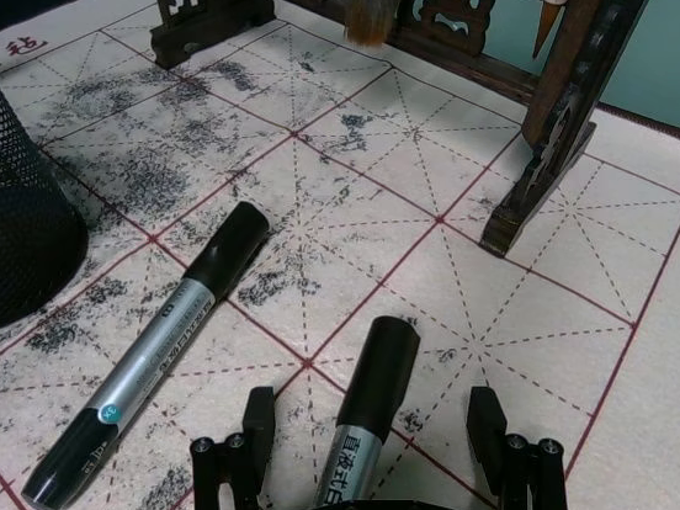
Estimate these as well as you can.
pixel (179, 238) depth: 23 centimetres
spatial distance pixel (362, 239) to the marker at (371, 410): 9 centimetres
more distant: pixel (93, 89) or pixel (315, 20): pixel (315, 20)
